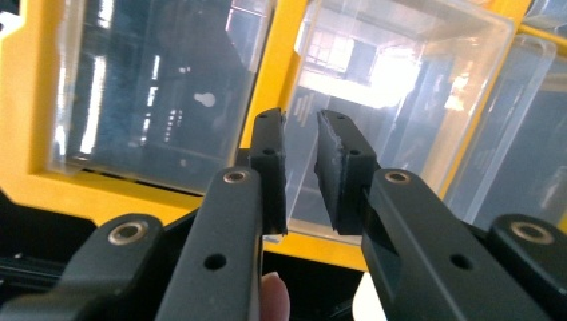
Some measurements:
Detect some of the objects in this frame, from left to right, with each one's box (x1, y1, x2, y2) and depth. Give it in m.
1. yellow plastic frame: [0, 0, 530, 270], 0.111 m
2. clear plastic bin: [52, 0, 273, 194], 0.133 m
3. clear plastic bin: [445, 35, 567, 229], 0.151 m

